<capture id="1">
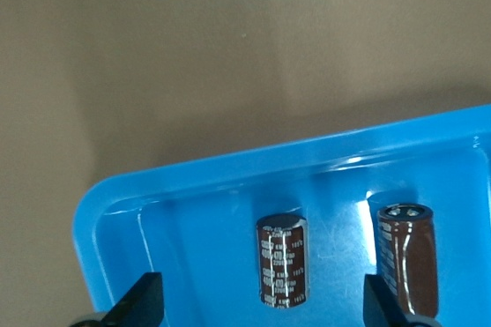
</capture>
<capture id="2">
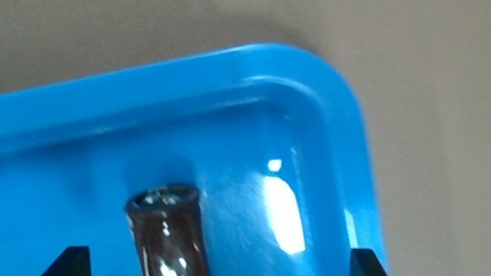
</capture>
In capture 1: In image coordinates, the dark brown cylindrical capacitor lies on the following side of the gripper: right.
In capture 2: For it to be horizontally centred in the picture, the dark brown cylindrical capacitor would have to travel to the right.
